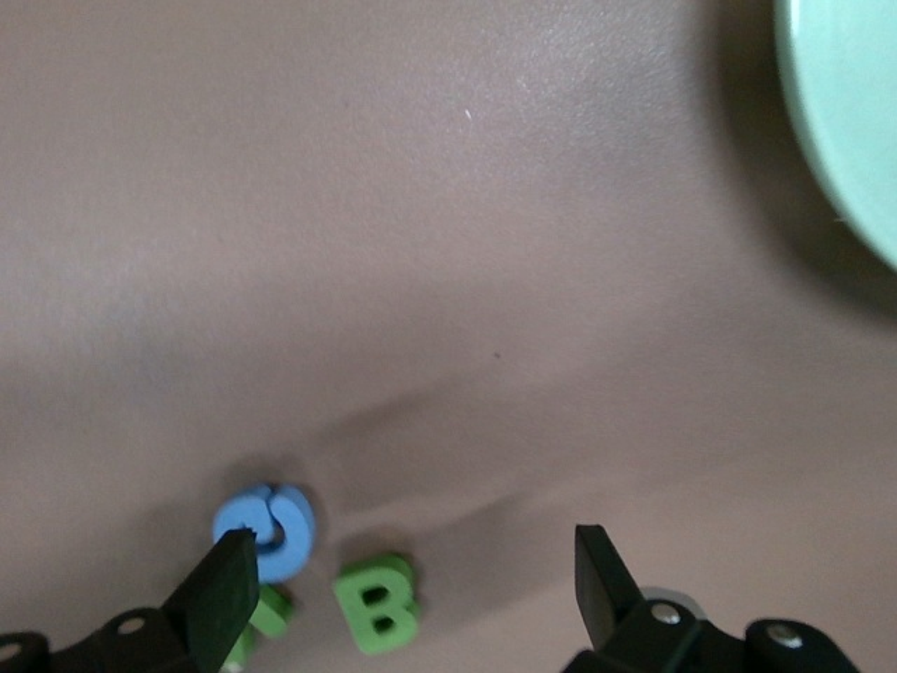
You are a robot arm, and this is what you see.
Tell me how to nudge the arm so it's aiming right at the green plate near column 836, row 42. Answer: right 4.8 inches and up 5.7 inches
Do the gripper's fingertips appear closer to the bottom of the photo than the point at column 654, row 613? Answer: no
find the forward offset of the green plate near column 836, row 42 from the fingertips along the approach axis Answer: 0.3 inches
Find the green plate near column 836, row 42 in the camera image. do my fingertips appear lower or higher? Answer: lower
